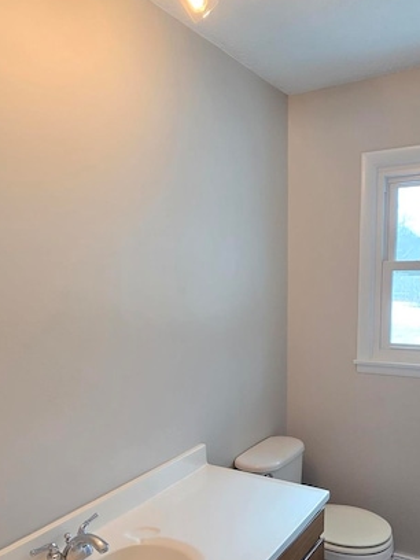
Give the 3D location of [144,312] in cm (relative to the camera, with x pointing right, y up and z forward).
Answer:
(-22, -13, 169)

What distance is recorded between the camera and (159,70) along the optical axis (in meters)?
1.82

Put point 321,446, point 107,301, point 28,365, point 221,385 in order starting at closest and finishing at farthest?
point 28,365, point 107,301, point 221,385, point 321,446

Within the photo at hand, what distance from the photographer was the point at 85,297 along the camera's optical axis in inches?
58.4

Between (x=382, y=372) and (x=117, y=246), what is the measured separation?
1.53 m

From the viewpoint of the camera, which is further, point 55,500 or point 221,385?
point 221,385

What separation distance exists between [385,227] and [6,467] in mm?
2008

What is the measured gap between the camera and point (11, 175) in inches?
51.7

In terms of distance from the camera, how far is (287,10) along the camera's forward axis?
1863mm

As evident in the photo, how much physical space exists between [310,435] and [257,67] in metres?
1.86

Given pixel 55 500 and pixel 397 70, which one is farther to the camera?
pixel 397 70

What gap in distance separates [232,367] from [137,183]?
928 millimetres

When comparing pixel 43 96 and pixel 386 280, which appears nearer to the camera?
pixel 43 96

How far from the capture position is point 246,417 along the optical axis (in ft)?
7.43

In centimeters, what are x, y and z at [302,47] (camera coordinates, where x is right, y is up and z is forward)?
(39, 93, 213)

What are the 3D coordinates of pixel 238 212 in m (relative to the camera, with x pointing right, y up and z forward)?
(0.13, 0.28, 2.21)

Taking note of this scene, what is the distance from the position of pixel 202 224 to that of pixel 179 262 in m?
0.22

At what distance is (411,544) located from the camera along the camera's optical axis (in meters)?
2.29

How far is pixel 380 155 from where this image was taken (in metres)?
2.40

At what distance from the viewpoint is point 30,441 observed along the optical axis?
4.23ft

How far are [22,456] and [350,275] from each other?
1.80 meters

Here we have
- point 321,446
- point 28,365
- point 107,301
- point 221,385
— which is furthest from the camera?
point 321,446

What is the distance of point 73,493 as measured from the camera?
140cm
